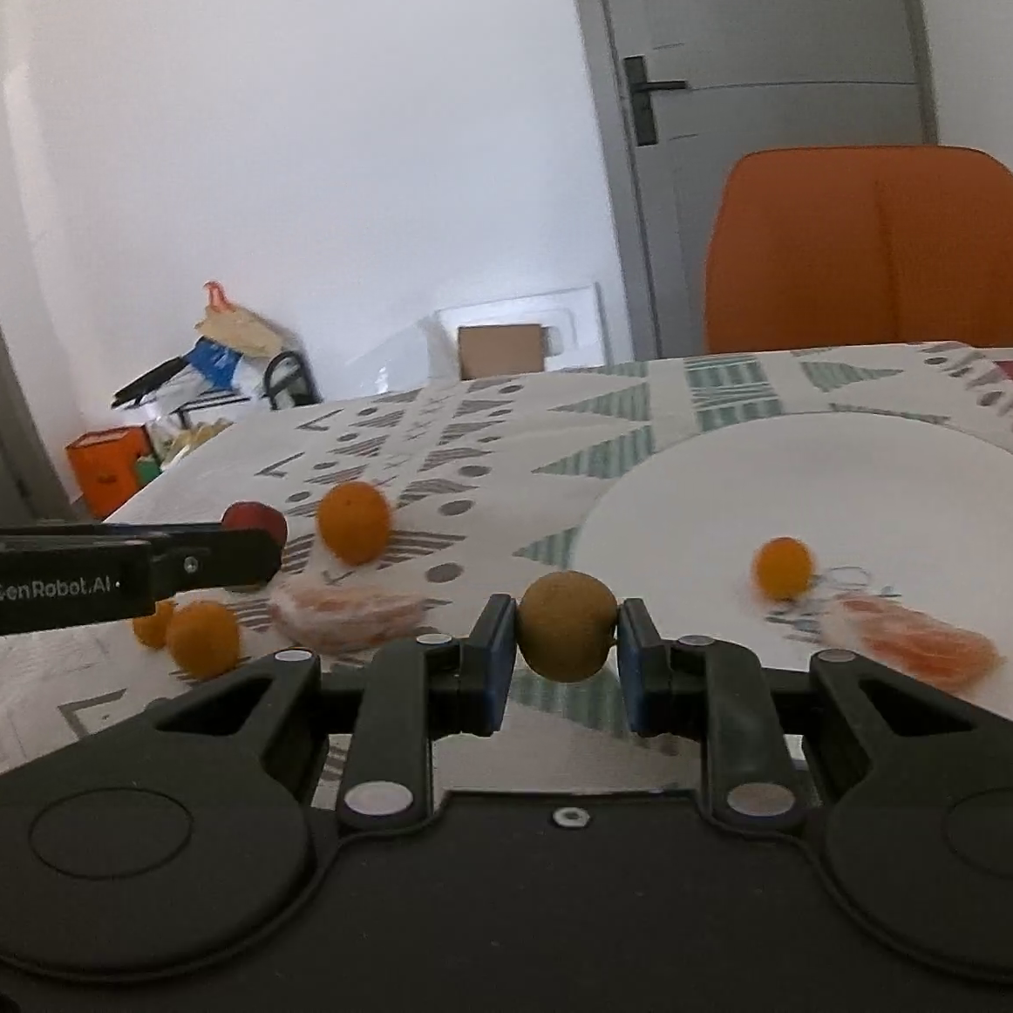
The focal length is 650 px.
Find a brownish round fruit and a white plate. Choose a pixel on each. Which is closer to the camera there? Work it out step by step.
Brownish round fruit: at (569, 609), depth: about 13.0 cm
White plate: at (923, 514), depth: about 26.1 cm
Comparison: 13.0 < 26.1
Closer: brownish round fruit
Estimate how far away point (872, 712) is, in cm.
7.0
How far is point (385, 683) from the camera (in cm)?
8.1
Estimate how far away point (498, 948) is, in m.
0.04
